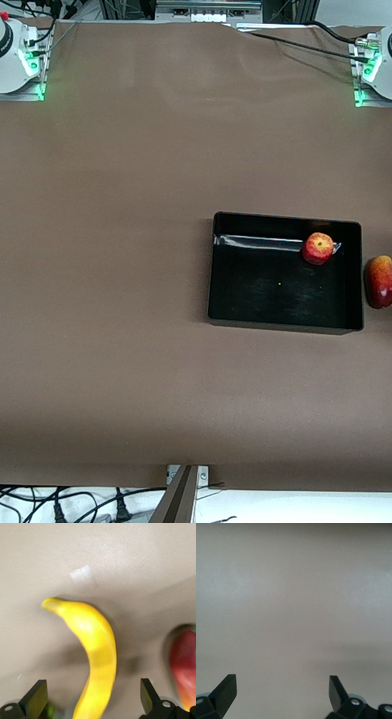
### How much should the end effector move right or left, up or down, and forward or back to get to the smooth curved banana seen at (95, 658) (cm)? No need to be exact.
0 to the right, 2 up and 1 forward

